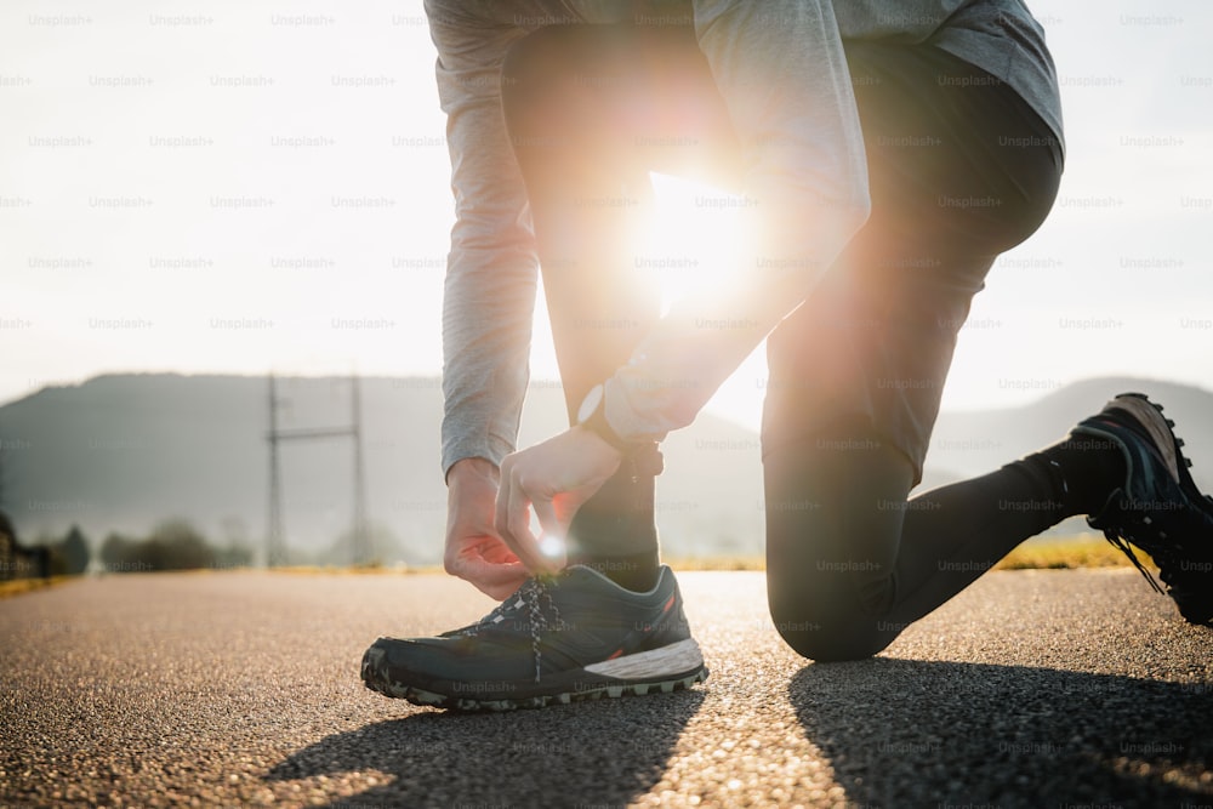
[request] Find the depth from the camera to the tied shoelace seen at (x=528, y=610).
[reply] 84.7 cm
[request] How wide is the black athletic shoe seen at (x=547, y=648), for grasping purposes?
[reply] 10.6 cm
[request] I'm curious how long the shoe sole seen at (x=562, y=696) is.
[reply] 29.4 cm
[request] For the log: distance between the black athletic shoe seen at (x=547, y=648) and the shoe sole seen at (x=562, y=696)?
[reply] 4.3 cm
